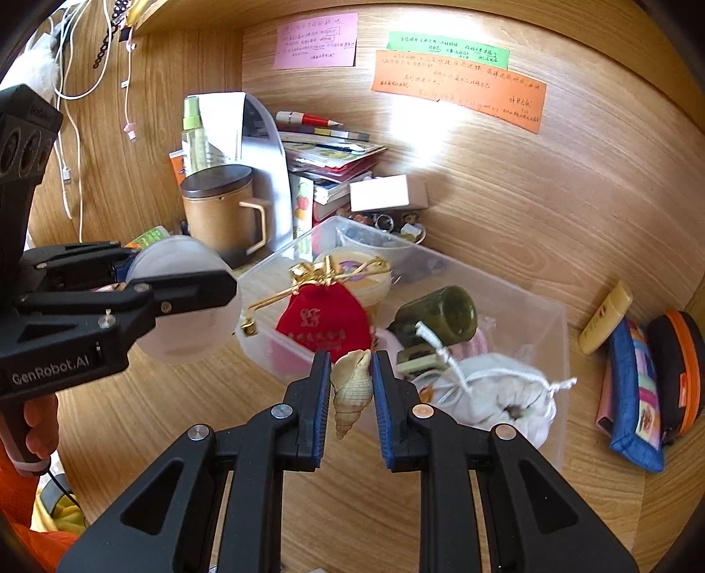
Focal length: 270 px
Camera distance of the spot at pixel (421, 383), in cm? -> 16.2
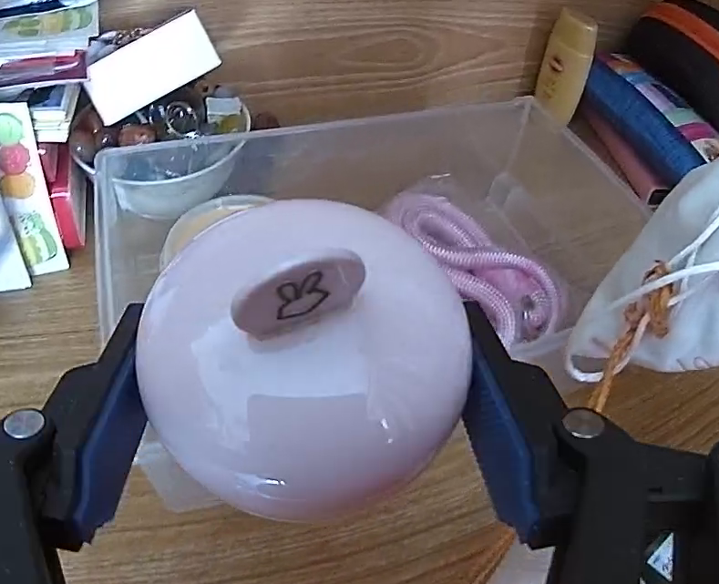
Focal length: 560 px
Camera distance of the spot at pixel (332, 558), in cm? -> 21.0
